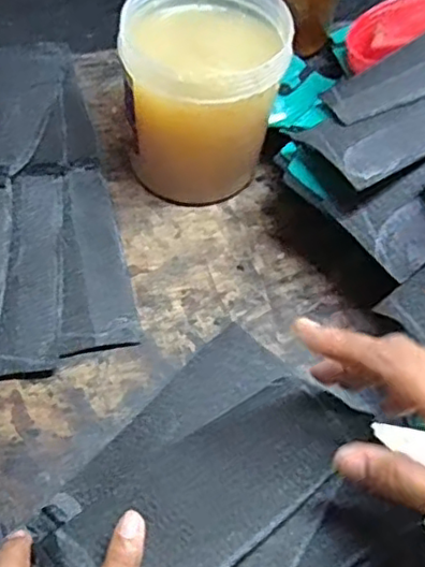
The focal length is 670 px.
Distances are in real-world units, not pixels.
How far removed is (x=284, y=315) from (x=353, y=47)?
23.8 centimetres

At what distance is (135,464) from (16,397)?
10.0cm

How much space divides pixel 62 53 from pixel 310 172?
0.975 ft

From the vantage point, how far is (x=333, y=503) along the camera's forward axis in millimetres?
351

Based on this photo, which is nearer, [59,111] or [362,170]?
[362,170]

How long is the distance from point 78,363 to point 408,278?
0.23 m

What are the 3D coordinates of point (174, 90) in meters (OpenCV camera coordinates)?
(-0.026, -0.128, 0.450)

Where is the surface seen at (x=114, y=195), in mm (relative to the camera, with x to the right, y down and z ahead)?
(-81, -71, 546)

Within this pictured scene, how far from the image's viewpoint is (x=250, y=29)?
1.723 ft

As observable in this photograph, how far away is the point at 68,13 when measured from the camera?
0.67 meters

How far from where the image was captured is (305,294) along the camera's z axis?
0.51 metres

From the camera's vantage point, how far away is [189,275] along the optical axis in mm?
510

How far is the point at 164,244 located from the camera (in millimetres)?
525

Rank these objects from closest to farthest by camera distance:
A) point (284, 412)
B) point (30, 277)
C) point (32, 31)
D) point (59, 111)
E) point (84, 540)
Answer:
point (84, 540), point (284, 412), point (30, 277), point (59, 111), point (32, 31)

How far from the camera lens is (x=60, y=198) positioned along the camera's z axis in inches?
20.61

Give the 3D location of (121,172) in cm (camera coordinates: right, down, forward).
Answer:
(-7.8, -9.3, 56.3)

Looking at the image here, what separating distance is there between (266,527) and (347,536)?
44 millimetres

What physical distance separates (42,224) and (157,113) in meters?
0.12

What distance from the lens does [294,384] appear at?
40.3 centimetres

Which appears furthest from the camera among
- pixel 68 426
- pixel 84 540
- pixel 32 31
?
pixel 32 31

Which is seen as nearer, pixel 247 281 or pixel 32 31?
pixel 247 281

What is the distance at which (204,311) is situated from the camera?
0.49 meters

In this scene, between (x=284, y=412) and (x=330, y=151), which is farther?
(x=330, y=151)
